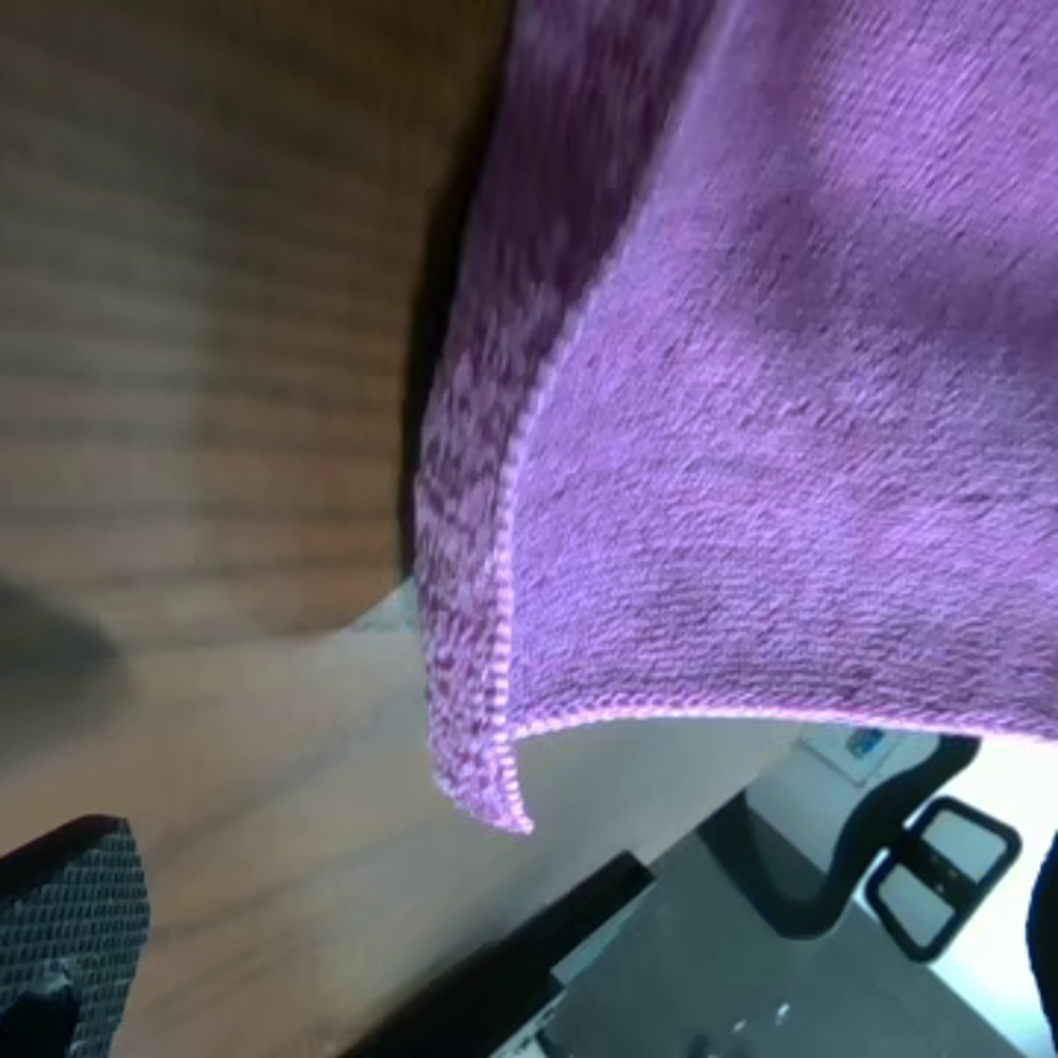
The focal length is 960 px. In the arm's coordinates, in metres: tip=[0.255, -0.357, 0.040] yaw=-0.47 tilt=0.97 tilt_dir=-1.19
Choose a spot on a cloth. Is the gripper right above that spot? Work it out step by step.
Cloth: at (971, 407)
Spot straight below the gripper: (251, 562)
Error right in the image ≈ 0.087 m
Error up in the image ≈ -0.008 m, ignoring height (the point only appears above the landing spot because of the viewpoint)
Image right, in the arm's axes = (cos(yaw), sin(yaw)) = (cos(-0.47), sin(-0.47)) = (0.892, -0.453)
Image up, in the arm's axes = (-sin(yaw), cos(yaw)) = (0.453, 0.892)
Move = error right × image right + error up × image up = 0.087 × (0.892, -0.453) + (-0.008) × (0.453, 0.892) = (0.074, -0.047) m
Goal = tip + move = (0.255, -0.357) + (0.074, -0.047) = (0.329, -0.404) m
Length of the move = √(0.074² + (-0.047)²) = 0.088 m
Lined up (within 0.02 m)? 0.088 ≥ 0.02, so no
